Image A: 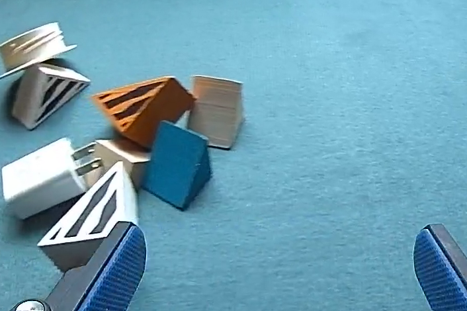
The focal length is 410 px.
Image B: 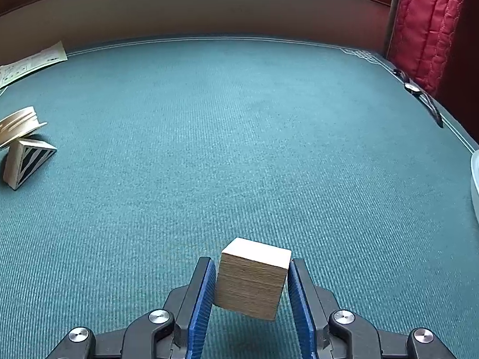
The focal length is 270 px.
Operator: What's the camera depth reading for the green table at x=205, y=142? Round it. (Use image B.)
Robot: 23 centimeters
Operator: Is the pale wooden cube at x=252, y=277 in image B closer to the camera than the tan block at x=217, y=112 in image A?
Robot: yep
